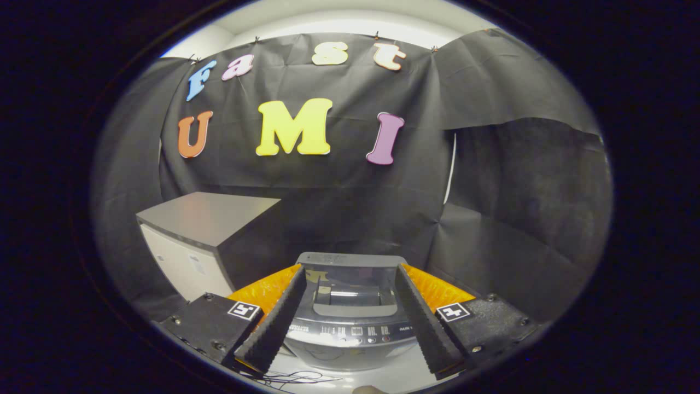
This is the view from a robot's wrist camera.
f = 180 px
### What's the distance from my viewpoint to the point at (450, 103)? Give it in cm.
64.7

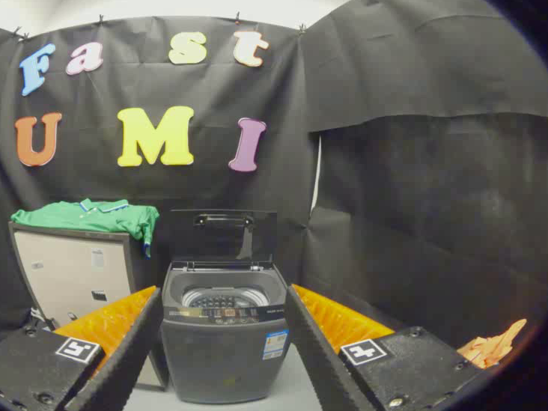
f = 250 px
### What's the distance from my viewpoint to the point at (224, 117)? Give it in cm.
107.2

